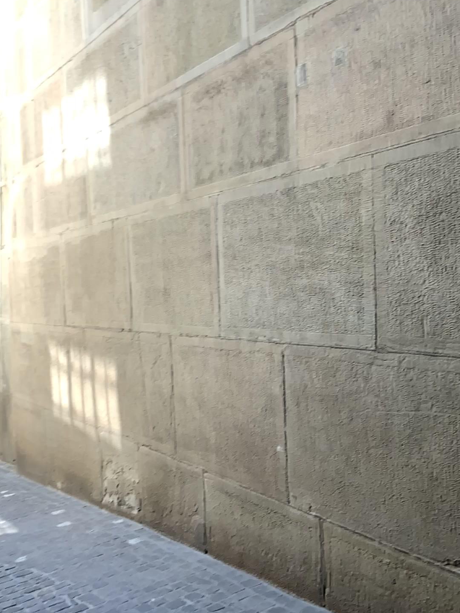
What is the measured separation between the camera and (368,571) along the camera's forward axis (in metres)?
3.21

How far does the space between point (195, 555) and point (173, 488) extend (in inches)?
22.0

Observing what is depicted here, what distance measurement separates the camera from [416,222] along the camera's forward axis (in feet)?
9.42

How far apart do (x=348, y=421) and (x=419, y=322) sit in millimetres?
679

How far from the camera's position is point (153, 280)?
502 centimetres

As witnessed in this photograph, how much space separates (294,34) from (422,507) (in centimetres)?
241

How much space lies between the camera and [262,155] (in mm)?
3802

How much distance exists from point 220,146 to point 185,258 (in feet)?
2.65

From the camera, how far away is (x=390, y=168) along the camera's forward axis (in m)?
2.98

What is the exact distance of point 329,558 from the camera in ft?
11.3

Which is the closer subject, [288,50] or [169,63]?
[288,50]

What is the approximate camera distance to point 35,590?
14.0ft

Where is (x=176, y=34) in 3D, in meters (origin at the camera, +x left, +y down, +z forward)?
(0.36, -1.81, 4.63)

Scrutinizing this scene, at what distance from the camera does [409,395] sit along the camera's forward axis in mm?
2952

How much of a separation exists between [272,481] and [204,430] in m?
0.76

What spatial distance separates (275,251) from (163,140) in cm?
157

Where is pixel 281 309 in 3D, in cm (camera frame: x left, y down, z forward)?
(-28, 2, 370)

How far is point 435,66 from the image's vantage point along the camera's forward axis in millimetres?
2755

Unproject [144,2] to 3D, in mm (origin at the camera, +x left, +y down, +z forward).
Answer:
(622, -2210, 5063)
